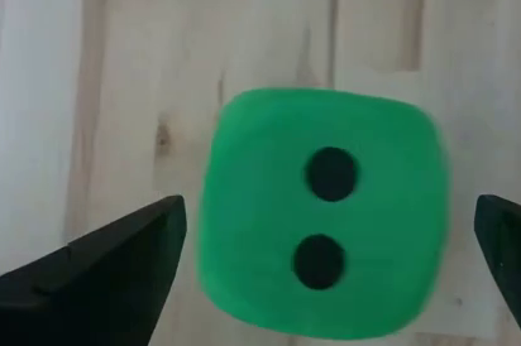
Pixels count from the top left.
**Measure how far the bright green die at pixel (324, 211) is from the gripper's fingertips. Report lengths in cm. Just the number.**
1.6

